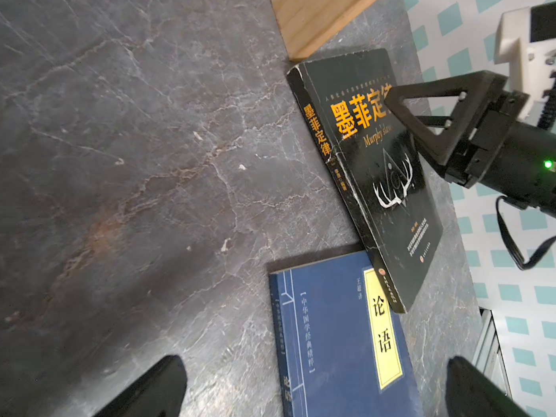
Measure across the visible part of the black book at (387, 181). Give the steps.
Real size: about 21.5 cm
Edge pixels: (333, 57), (427, 271)
Apparent size = sqrt((427 - 333)^2 + (271 - 57)^2) = 234 px
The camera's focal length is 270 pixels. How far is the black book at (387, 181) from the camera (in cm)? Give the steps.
Distance = focal length * real size / apparent size = 270 * 21.5 / 234 = 24.8 cm
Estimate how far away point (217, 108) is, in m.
0.161
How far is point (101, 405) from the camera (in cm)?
11.0
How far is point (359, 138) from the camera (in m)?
0.234
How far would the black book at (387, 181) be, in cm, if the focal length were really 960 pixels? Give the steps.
Distance = focal length * real size / apparent size = 960 * 21.5 / 234 = 88.2 cm
